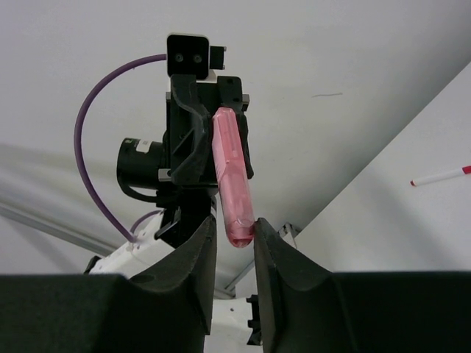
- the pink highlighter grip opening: 0.016m.
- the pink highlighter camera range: 0.146m.
